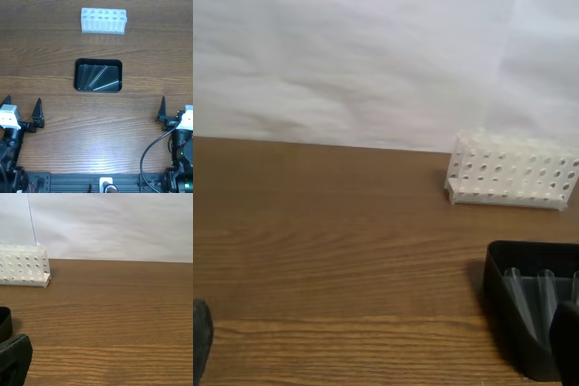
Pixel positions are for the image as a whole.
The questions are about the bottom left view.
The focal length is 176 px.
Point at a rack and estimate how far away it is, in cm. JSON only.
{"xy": [8, 265], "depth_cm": 42.3}
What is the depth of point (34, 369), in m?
0.26
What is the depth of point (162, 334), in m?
0.34
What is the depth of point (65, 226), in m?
0.55
